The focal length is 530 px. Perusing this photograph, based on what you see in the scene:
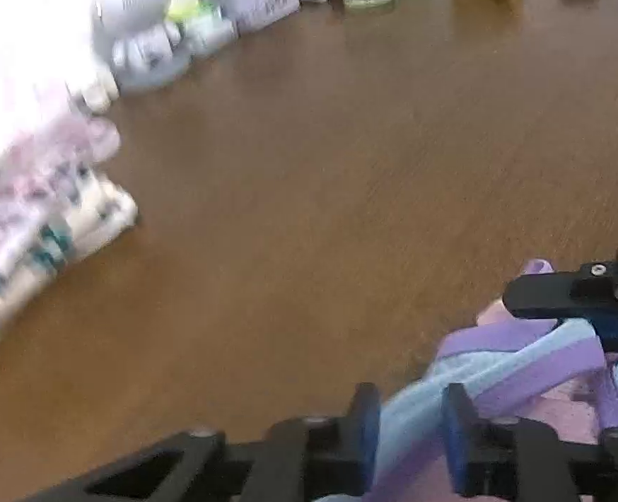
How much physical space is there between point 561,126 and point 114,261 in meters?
0.309

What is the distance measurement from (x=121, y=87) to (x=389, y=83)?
0.974 ft

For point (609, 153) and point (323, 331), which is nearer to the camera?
point (323, 331)

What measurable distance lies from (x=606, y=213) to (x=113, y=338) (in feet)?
0.912

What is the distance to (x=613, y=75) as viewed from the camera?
37.7 centimetres

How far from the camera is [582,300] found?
0.546 ft

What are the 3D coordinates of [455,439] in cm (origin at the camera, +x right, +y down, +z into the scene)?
(3.1, 4.1, 10.6)

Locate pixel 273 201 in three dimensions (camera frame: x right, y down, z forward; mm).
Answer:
(-22, -30, 324)

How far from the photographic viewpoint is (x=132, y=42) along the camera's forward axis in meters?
0.509

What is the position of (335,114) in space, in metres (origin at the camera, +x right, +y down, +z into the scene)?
(0.018, -0.103, 0.390)

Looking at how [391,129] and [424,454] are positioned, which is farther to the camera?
[391,129]

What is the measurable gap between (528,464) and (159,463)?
6.4 cm

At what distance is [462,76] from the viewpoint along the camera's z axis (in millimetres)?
405

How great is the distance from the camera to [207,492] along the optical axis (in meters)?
0.082

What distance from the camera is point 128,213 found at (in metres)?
0.337

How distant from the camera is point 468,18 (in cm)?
50.8

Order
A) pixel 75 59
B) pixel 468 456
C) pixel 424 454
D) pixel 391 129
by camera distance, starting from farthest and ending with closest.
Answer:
1. pixel 75 59
2. pixel 391 129
3. pixel 424 454
4. pixel 468 456

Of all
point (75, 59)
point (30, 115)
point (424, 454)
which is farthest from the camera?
point (75, 59)

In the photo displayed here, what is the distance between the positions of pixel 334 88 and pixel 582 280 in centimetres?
30.6

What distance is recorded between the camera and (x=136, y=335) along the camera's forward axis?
0.266m

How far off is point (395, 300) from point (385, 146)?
13.5cm

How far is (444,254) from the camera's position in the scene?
262 millimetres
